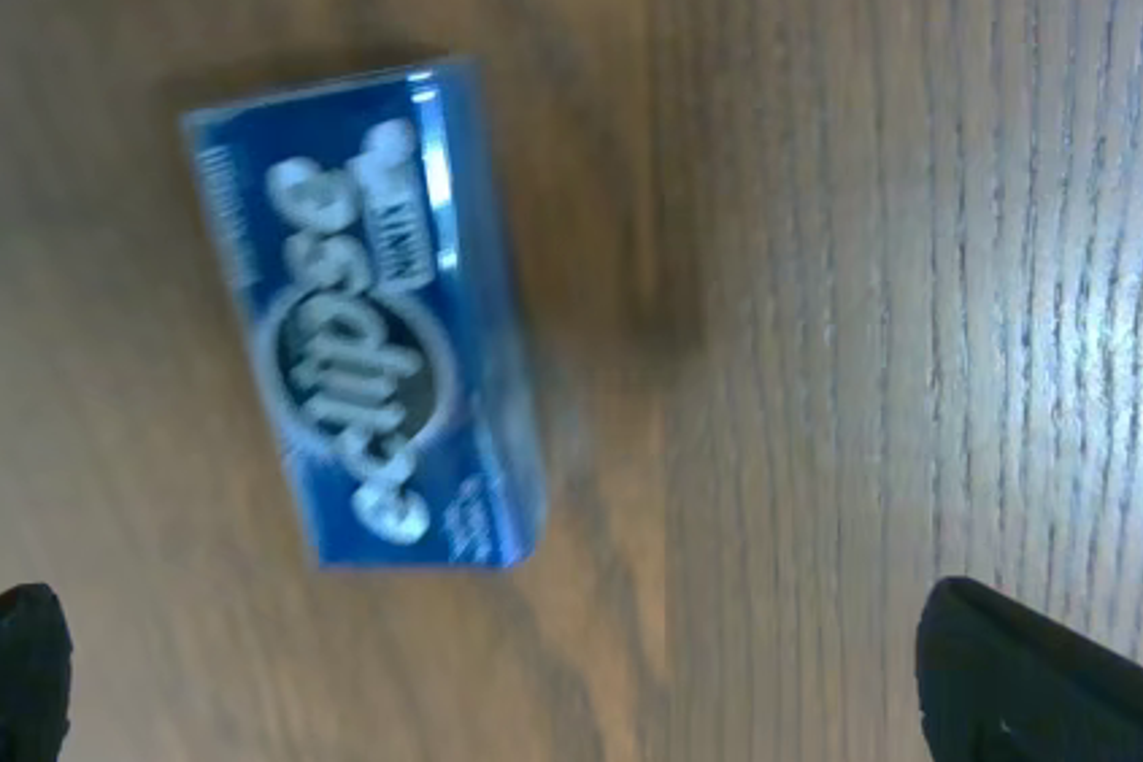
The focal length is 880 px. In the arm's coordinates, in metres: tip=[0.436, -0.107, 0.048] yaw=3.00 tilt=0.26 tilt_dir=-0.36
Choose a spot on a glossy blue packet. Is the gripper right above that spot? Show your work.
Glossy blue packet: pixel (339, 163)
Spot straight below the gripper: (573, 414)
Offset right in the image ≈ -0.031 m
Offset up in the image ≈ 0.044 m
Image right, in the arm's axes = (cos(yaw), sin(yaw)) = (cos(3.00), sin(3.00)) = (-0.990, 0.141)
Image up, in the arm's axes = (-sin(yaw), cos(yaw)) = (-0.141, -0.990)
Move = offset right × image right + offset up × image up = -0.031 × (-0.990, 0.141) + 0.044 × (-0.141, -0.990) = (0.024, -0.048) m
New position = tip + move = (0.436, -0.107) + (0.024, -0.048) = (0.460, -0.155) m
Length of the move = √(0.024² + (-0.048)²) = 0.054 m
Lined up (within 0.02 m)? 0.054 ≥ 0.02, so no
